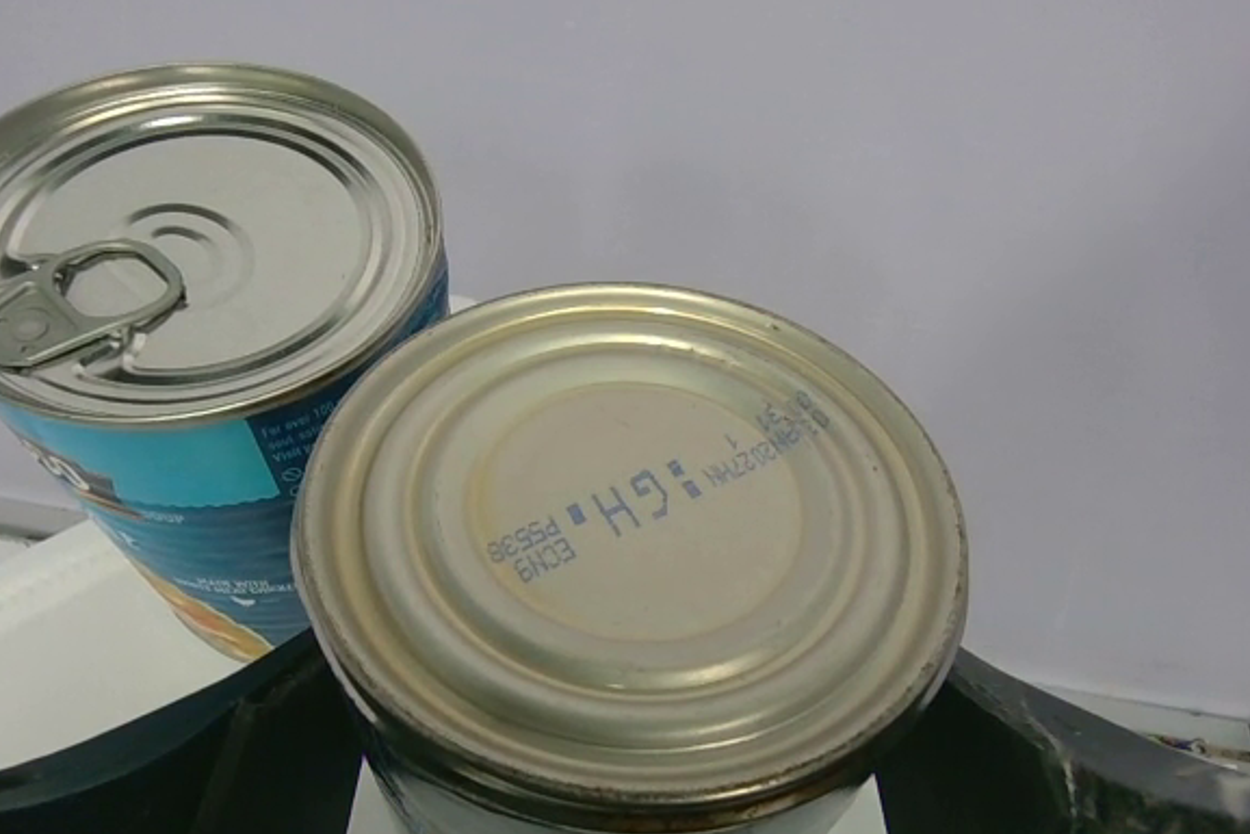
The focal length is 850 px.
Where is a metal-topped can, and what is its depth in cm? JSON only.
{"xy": [629, 544], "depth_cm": 9.4}
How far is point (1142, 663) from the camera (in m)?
0.55
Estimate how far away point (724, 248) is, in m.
0.35
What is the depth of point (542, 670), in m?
0.09
